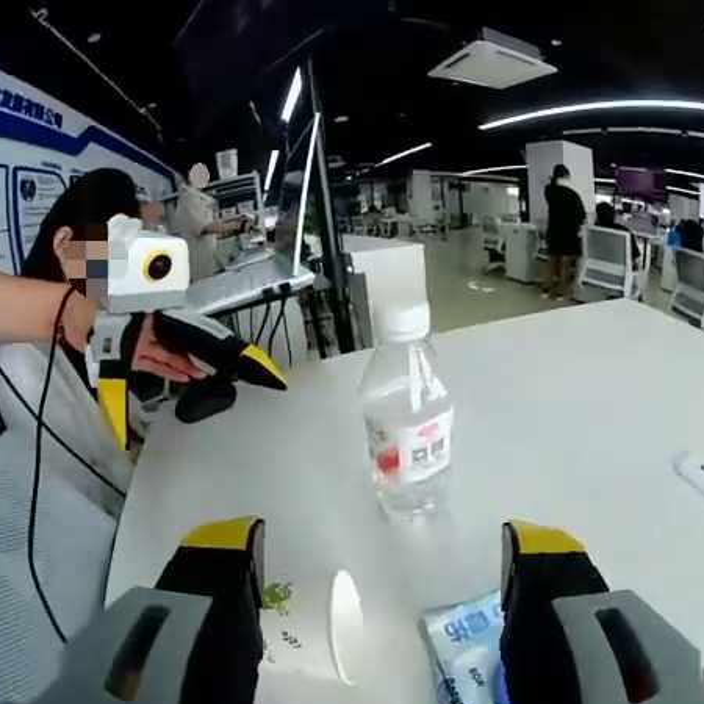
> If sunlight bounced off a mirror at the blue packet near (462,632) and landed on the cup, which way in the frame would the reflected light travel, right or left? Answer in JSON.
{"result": "left"}
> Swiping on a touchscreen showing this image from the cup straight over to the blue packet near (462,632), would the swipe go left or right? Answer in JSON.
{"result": "right"}
